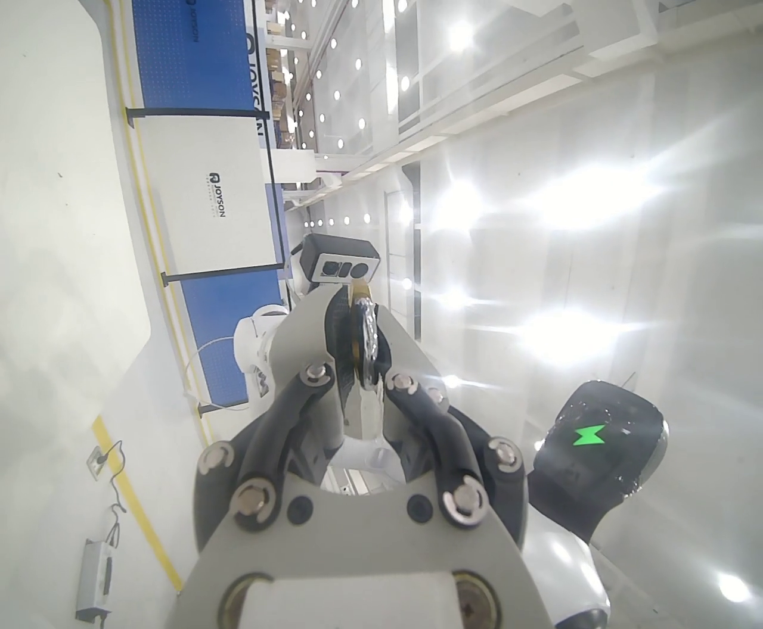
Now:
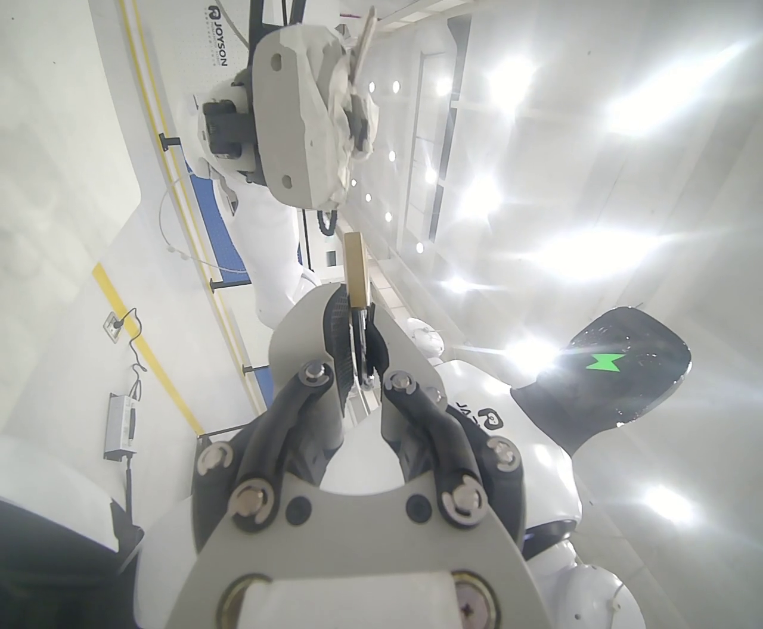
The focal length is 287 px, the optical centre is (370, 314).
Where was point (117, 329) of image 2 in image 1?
[100, 464]
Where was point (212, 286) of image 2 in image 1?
[200, 410]
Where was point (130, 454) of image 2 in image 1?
[104, 613]
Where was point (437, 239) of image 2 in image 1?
[422, 338]
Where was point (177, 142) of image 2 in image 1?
[177, 278]
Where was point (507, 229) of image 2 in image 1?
[486, 321]
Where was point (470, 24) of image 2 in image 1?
[420, 168]
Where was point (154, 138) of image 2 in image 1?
[156, 276]
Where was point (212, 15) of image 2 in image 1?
[212, 180]
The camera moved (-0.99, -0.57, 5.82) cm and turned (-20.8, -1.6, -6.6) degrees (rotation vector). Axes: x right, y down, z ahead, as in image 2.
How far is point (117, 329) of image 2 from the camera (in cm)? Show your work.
Same point in image 1: (100, 464)
Lens distortion: too large to triangulate
Depth by eye: about 141.3 cm
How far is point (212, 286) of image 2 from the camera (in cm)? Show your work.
Same point in image 1: (200, 410)
Lens distortion: small
Without the rotation = (200, 410) rotated by (20.8, 1.6, 6.6) degrees = (214, 284)
Disparity in x = 214 - 212 = 2 px, too small to triangulate
Depth by eye: about 323.3 cm
